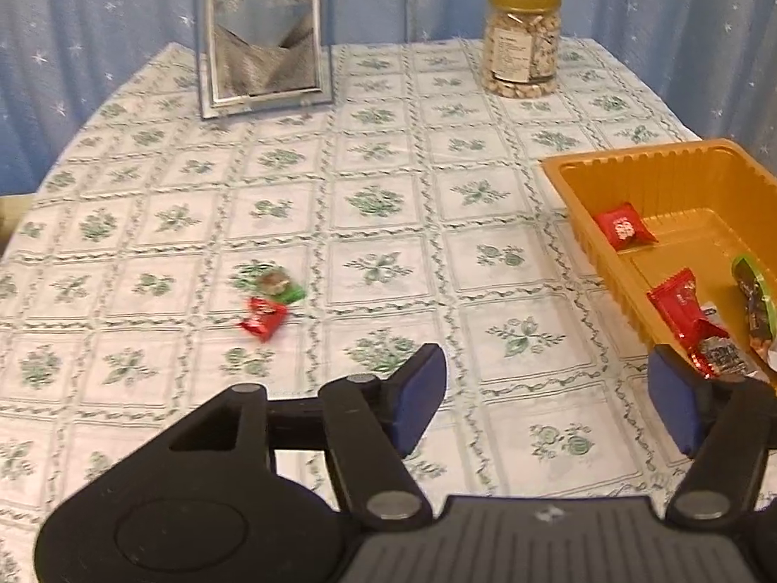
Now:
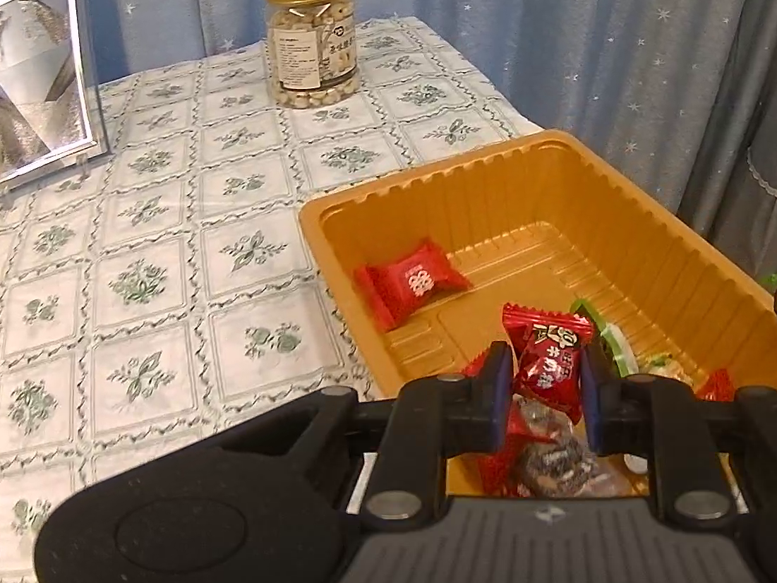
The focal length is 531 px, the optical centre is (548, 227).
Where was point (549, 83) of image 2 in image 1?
[697, 115]
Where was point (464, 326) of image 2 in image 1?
[650, 268]
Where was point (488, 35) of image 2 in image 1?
[647, 66]
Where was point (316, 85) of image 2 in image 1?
[524, 80]
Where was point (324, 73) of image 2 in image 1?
[533, 71]
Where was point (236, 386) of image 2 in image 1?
[469, 283]
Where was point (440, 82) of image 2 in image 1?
[622, 95]
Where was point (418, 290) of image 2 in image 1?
[622, 235]
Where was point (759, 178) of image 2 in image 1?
out of view
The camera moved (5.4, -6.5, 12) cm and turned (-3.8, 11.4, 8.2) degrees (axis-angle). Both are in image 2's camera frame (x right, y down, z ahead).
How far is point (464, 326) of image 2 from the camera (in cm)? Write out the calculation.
In image 1: (650, 268)
Lens distortion: small
With the camera's turn undone = (650, 268) rotated by (3.8, -11.4, -8.2) degrees = (546, 225)
Parallax in y = 225 - 326 = -101 px
Pixels from centre = 225 - 227 = -2 px
Depth = (focal length * move down - pixels from centre * move ahead) / parallax = (531 * (-6.5) - (-2) * 12) / (-101) = (-3451.5 - (-24)) / (-101) = -3427.5 / (-101) = 33.9 cm
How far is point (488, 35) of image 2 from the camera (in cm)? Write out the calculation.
In image 1: (647, 66)
Lens distortion: too large to triangulate
Depth: about 95.3 cm
